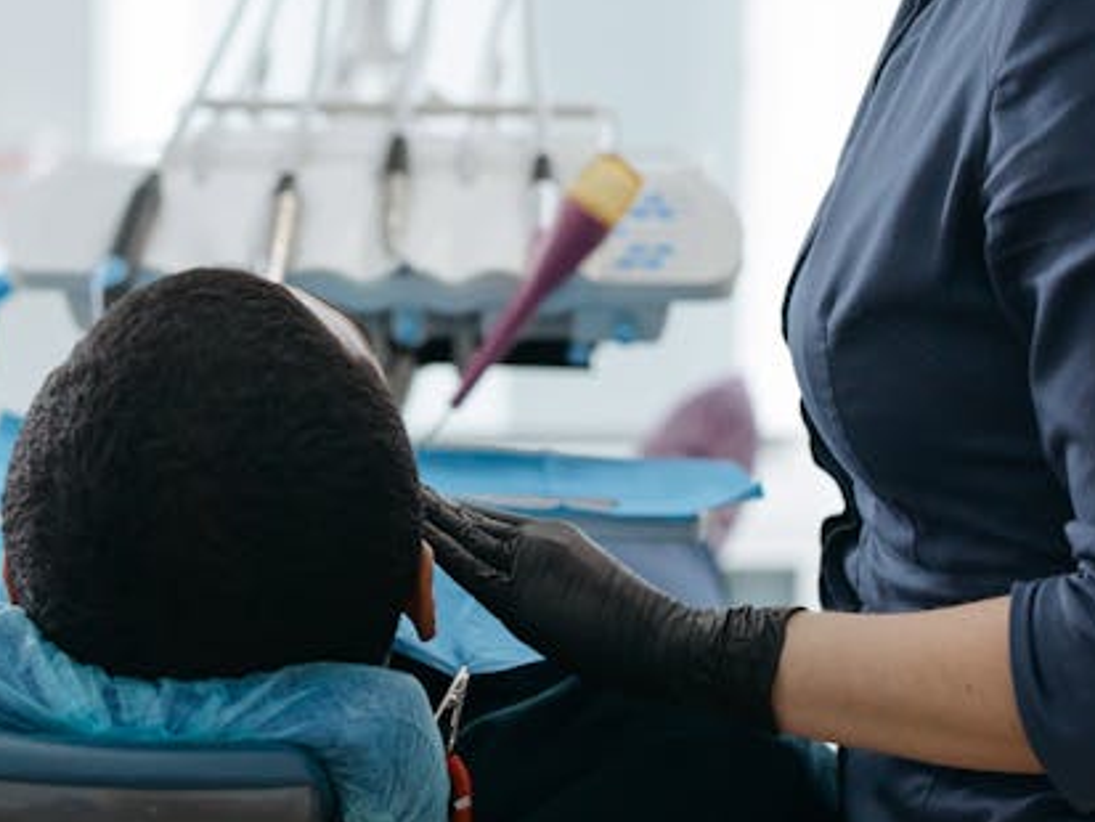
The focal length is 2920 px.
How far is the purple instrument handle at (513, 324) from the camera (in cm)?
162.8
